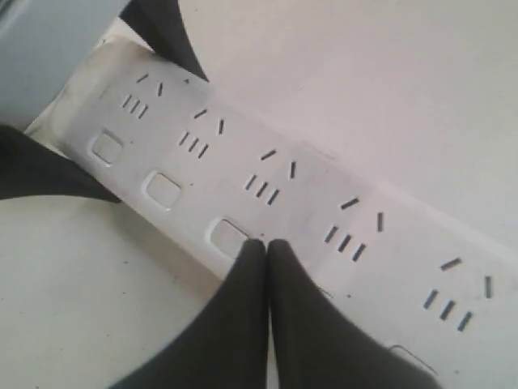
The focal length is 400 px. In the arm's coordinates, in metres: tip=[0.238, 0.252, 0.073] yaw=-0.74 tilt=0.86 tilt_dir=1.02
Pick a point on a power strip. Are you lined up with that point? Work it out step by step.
Power strip: at (429, 288)
Going straight down, the gripper lands at: (281, 317)
Gap right in the picture ≈ 0.055 m
Gap up in the picture ≈ 0.002 m
Picture right, in the arm's axes = (cos(yaw), sin(yaw)) = (cos(-0.74), sin(-0.74)) = (0.738, -0.674)
Picture up, in the arm's axes = (-sin(yaw), cos(yaw)) = (0.674, 0.738)
Move = gap right × picture right + gap up × picture up = 0.055 × (0.738, -0.674) + 0.002 × (0.674, 0.738) = (0.042, -0.036) m
Goal = tip + move = (0.238, 0.252) + (0.042, -0.036) = (0.280, 0.216) m
Distance to move = √(0.042² + (-0.036)²) = 0.055 m
Lined up (within 0.02 m)? 0.055 ≥ 0.02, so no
